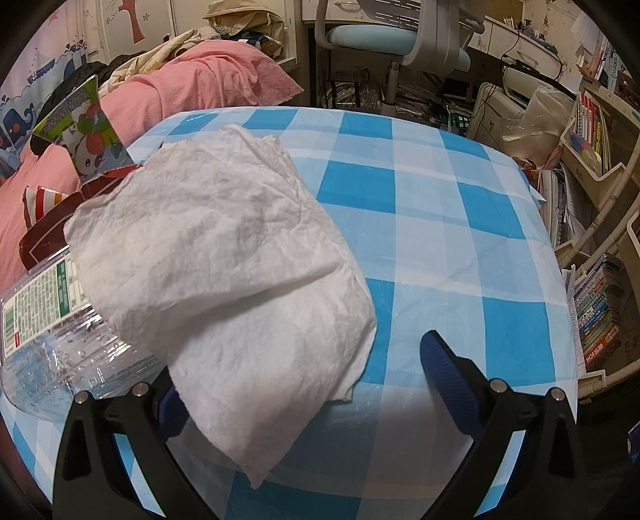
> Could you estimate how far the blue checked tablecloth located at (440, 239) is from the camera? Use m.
It's 0.14 m away.
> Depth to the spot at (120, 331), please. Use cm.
5 cm from the camera.
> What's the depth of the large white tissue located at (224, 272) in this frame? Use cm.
Around 7 cm.
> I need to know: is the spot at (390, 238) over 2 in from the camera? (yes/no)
yes
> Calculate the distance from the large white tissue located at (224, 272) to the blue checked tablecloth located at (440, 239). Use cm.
The distance is about 13 cm.
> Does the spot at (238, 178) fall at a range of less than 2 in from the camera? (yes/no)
no
